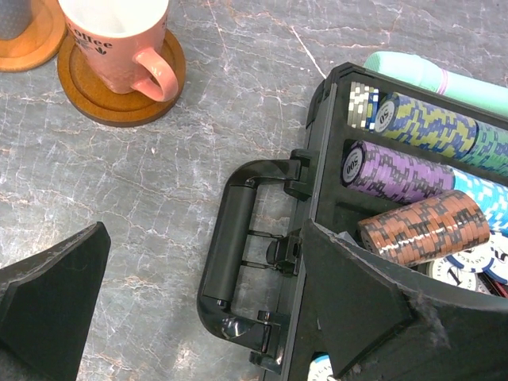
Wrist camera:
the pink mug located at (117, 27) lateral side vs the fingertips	Left.
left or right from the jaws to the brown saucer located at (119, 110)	Left.
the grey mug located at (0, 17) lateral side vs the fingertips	Left.
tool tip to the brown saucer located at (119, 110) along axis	152 mm.
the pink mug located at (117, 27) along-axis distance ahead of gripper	127 mm.
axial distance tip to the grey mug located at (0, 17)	191 mm.
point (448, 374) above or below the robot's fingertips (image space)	Below.
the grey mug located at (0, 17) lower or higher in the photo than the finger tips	Higher.
